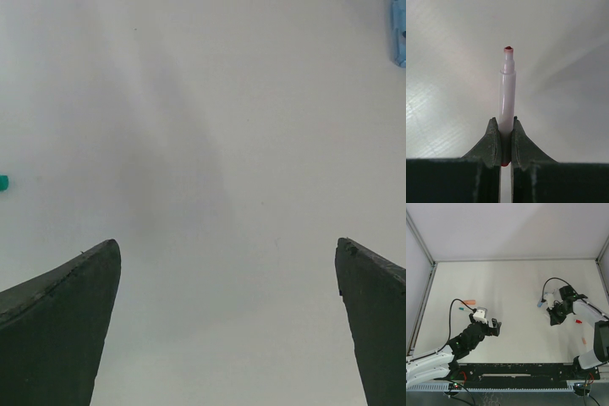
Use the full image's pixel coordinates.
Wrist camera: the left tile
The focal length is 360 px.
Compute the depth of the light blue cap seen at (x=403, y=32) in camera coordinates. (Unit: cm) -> Estimated at 34.1 cm.
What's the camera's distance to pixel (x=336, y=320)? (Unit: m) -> Estimated at 0.240 m.
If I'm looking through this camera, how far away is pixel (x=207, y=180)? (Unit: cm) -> I'd estimate 26.7 cm.
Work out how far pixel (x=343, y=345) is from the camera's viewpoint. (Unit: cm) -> About 23.5 cm from the camera.
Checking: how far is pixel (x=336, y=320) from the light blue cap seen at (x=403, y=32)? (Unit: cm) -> About 28.8 cm, straight-line.
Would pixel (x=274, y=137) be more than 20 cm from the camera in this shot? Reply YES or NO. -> YES
